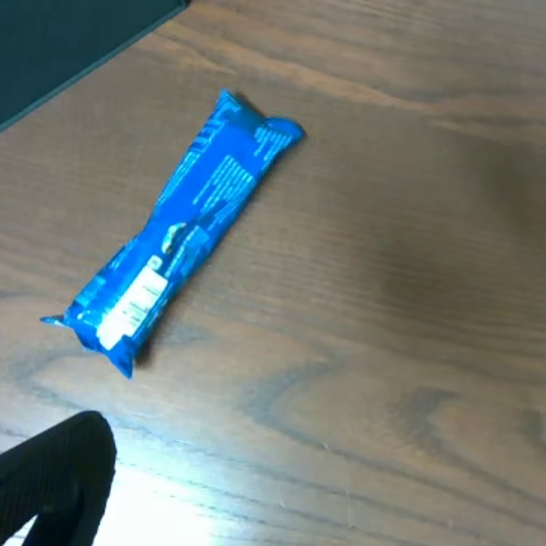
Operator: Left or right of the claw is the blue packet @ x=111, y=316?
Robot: Left
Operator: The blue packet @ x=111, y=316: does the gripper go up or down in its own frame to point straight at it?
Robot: Down
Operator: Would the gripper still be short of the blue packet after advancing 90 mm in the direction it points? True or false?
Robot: True
